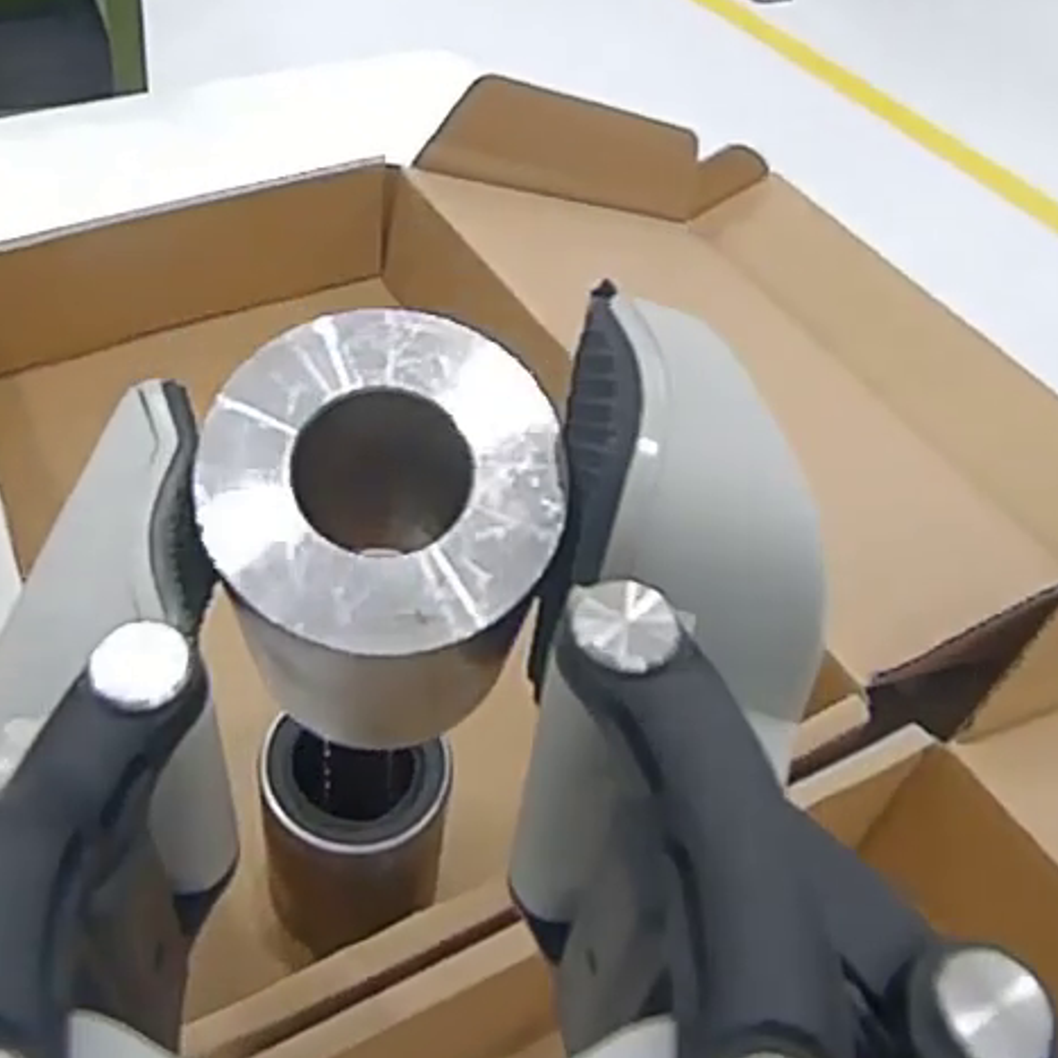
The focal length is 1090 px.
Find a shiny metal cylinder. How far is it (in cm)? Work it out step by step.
Location: (372, 619)
Opposite edges: (233, 592), (559, 445)
Apparent span = sqrt((559 - 233)**2 + (592 - 445)**2) = 358 px
Actual span ~ 3.7 cm
Distance = focal length * actual span / apparent span = 1090 * 3.7 / 358 = 11.3 cm
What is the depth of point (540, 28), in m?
2.087
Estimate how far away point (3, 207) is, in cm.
57.7
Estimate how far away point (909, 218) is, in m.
1.678
